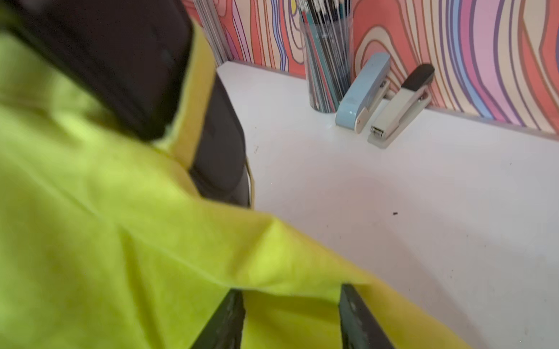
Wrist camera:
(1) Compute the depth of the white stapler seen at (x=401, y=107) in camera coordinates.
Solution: 0.364 m, roughly.
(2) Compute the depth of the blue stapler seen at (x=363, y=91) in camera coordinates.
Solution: 0.386 m, roughly.
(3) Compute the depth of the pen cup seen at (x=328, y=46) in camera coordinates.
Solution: 0.362 m, roughly.
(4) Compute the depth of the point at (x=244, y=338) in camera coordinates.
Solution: 0.071 m, roughly.
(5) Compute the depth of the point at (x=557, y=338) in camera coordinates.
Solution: 0.210 m, roughly.
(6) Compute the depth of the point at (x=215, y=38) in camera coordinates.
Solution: 0.666 m, roughly.
